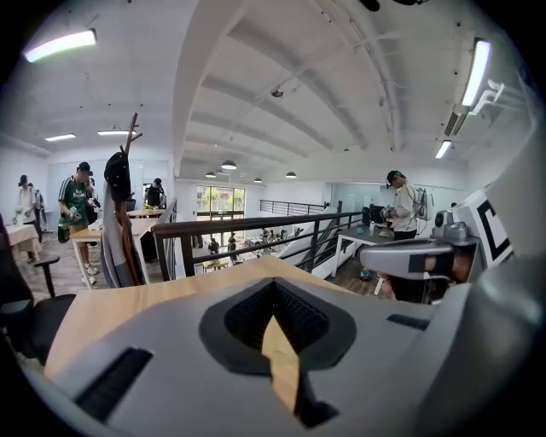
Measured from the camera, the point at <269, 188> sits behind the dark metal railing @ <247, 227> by 6.16 metres.
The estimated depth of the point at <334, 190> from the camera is 5.71 metres.
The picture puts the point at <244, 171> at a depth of 6.65 metres.
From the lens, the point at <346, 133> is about 3.63 metres away.
